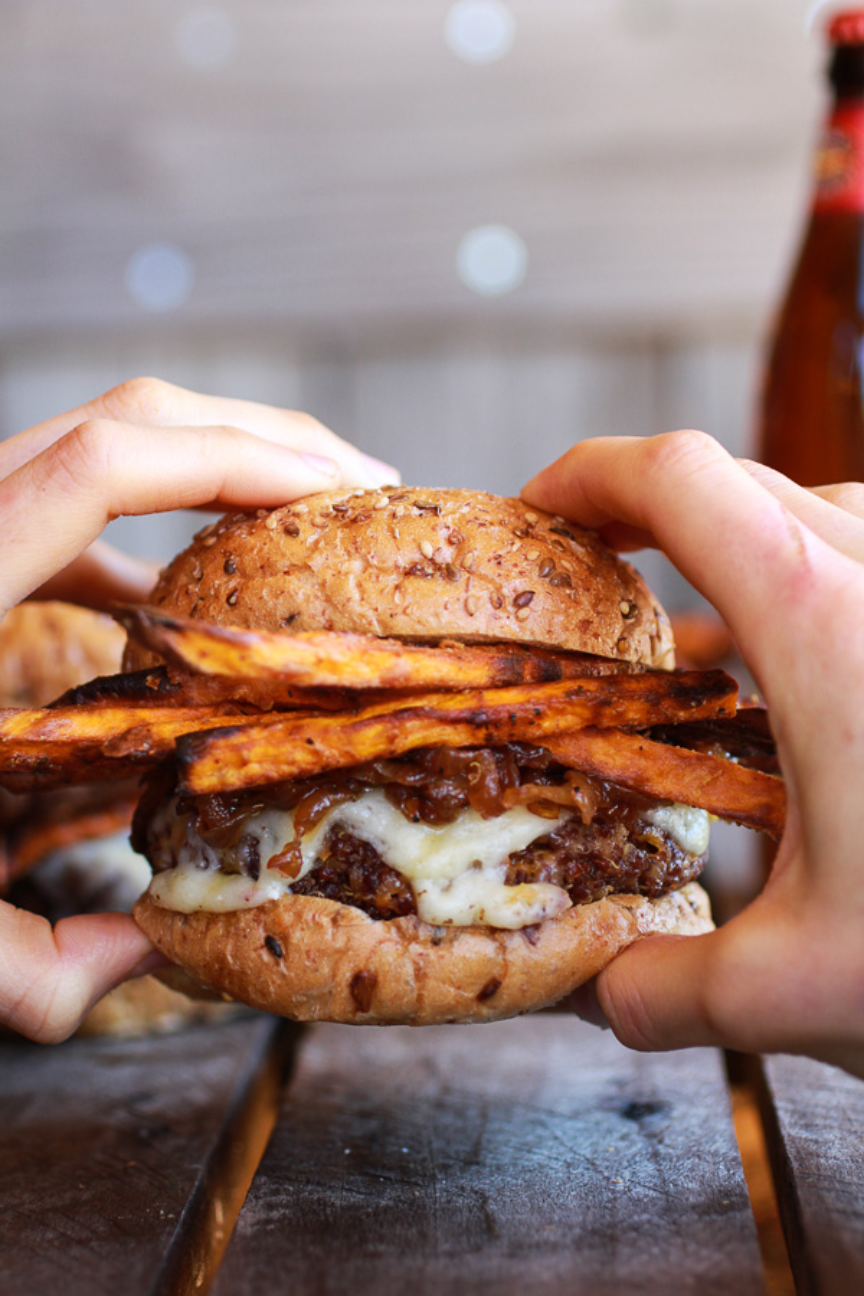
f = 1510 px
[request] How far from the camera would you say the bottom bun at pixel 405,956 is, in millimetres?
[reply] approx. 273 millimeters
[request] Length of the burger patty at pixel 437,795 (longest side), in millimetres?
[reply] approx. 106 millimeters
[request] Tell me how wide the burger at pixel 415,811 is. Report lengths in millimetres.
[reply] approx. 99 millimeters
